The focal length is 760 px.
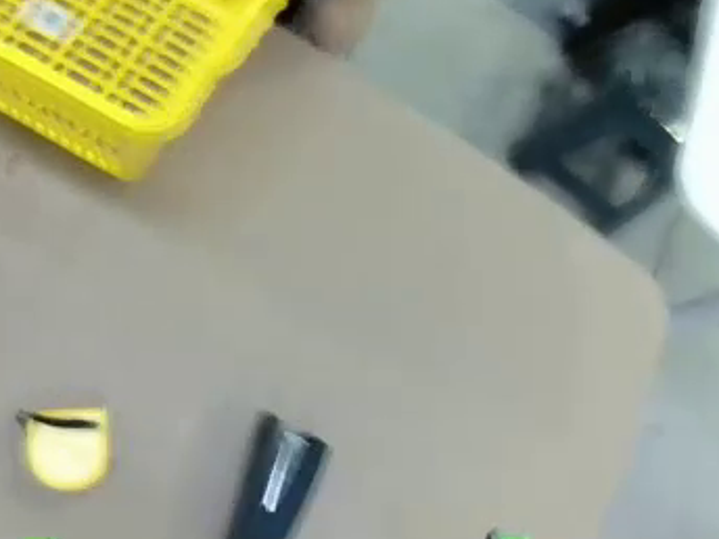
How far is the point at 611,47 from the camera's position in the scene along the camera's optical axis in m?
1.819

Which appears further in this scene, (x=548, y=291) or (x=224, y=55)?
(x=548, y=291)

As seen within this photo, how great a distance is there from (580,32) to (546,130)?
35.4 centimetres

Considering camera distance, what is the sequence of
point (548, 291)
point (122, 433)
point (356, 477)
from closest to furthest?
point (122, 433) → point (356, 477) → point (548, 291)

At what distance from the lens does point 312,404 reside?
0.587m

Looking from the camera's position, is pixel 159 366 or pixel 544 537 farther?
pixel 544 537

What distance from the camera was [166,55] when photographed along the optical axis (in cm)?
61.5

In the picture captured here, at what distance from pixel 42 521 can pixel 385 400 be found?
0.285m

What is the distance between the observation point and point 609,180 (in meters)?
1.790

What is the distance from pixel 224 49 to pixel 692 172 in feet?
1.934

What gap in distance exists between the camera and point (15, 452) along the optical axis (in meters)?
0.508

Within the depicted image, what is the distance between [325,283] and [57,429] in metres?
0.241

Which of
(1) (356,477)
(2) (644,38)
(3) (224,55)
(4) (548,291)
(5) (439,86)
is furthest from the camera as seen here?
(5) (439,86)

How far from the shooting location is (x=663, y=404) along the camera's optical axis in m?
1.737

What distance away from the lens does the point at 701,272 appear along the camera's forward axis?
72.98 inches

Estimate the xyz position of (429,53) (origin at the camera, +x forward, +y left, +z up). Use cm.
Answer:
(180.6, -17.8, 52.8)

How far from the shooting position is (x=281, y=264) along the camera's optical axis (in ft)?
1.992

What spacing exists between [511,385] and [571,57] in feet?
4.832

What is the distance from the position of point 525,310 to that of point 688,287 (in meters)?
1.352

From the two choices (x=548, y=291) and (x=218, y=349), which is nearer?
(x=218, y=349)

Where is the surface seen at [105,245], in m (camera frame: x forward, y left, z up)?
(0.566, 0.196, 0.020)

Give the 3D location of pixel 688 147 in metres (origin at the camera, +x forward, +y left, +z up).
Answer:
(0.813, -0.380, 0.143)

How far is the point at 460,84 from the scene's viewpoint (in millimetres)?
1810
